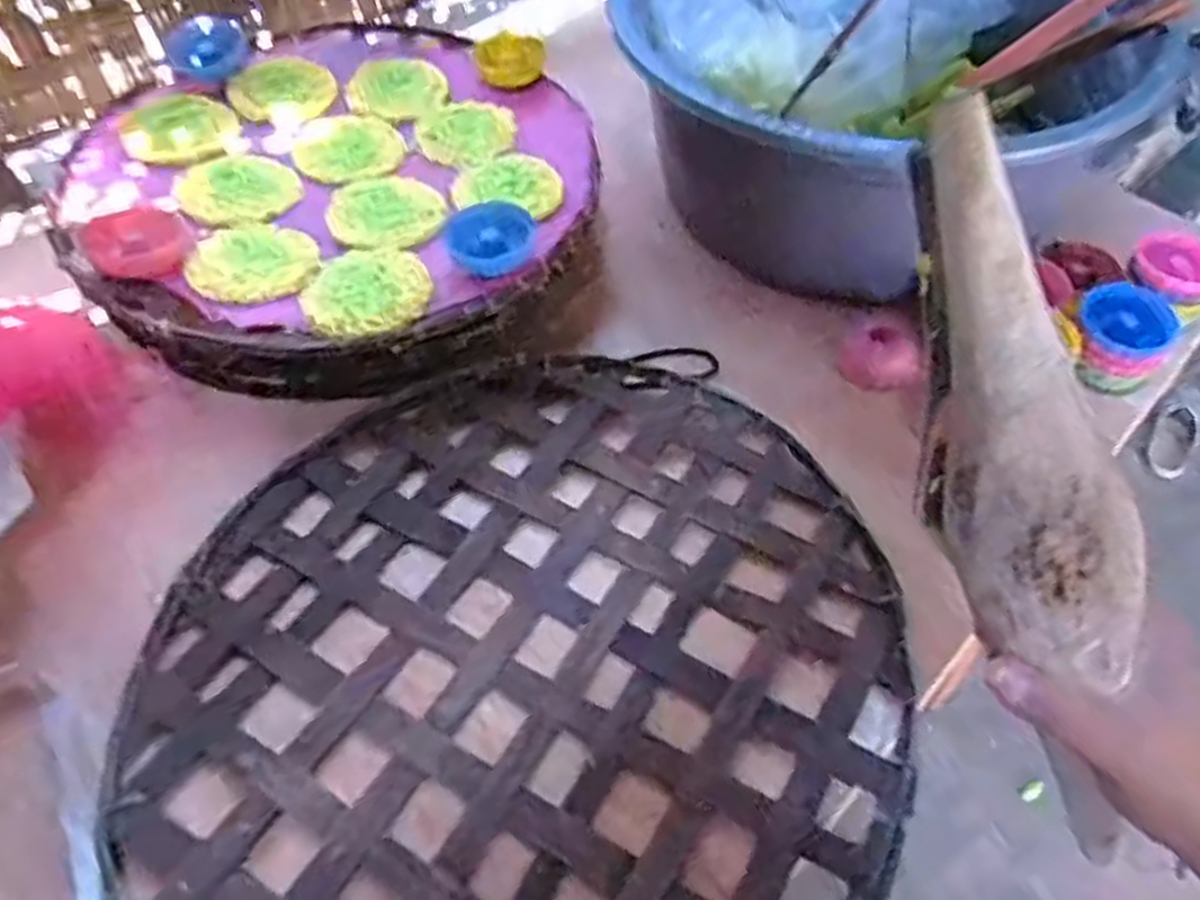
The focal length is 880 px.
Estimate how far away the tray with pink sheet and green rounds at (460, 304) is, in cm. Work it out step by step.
Edge pixels: (48, 210), (598, 210)
Real size ≈ 41.3 cm
Apparent size = 598 - 48 = 550 px
Distance from the camera = focal length · real size / apparent size = 880 · 41.3 / 550 = 66.1 cm
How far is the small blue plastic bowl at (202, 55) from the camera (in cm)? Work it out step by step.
Edge pixels: (164, 50), (252, 50)
Real size ≈ 7.0 cm
Apparent size = 252 - 164 = 88 px
Distance from the camera = focal length · real size / apparent size = 880 · 7.0 / 88 = 70.0 cm
